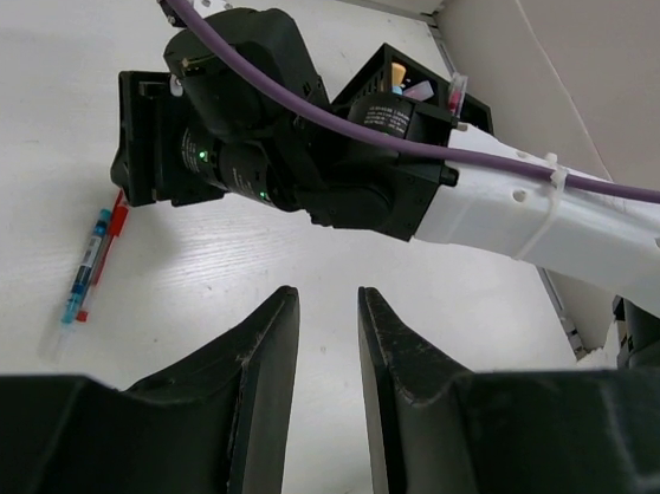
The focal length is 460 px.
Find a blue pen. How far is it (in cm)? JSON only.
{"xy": [79, 285], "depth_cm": 39.0}
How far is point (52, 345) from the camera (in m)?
0.370
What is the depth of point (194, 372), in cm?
7.9
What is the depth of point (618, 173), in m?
0.748
